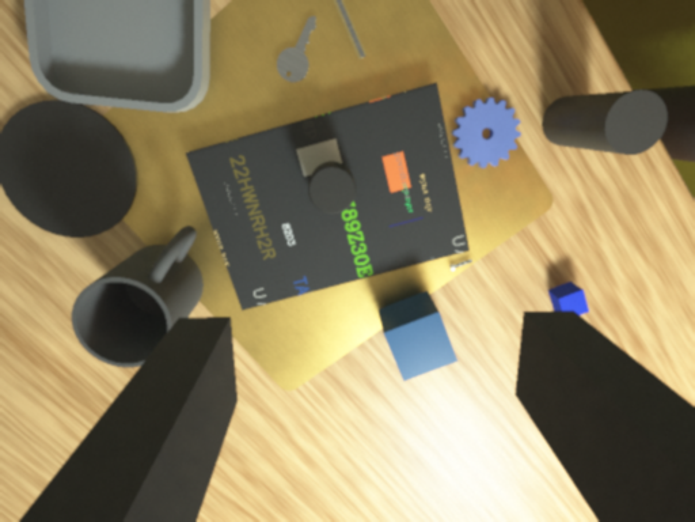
### I'd like to know which is nearer the camera: pixel x=223, y=513 or the cylinder seen at x=331, y=188. Tell me briefly.
The cylinder seen at x=331, y=188.

### Estimate the camera's range to the book seen at x=352, y=242. No need to be exact. Tell me briefly.
The depth is 38 cm.

### What's the z-distance of the hex key seen at x=350, y=29 from the camera? No need to be exact. Tell me briefly.
It's about 34 cm away.

### What's the distance from my viewpoint to the block seen at x=417, y=336? No need to be exact. Tell me briefly.
Around 37 cm.

### Estimate how far the book seen at x=352, y=242 lies from the block seen at x=417, y=336 in the physical scene. No need to be exact. Tell me briefly.
It comes to 9 cm.

### Could you tell me how far apart pixel x=386, y=195 and pixel x=683, y=185 really are? No need to be exact. Tell me briefly.
~25 cm

### Is the gear seen at x=497, y=136 nearer to the point the photo was taken from than pixel x=441, y=392? (Y/N)
Y

### Estimate, in the real 3D scene, the distance from the mug seen at x=132, y=311 to pixel x=265, y=61. No need to be exact. Tell me briefly.
Roughly 22 cm.

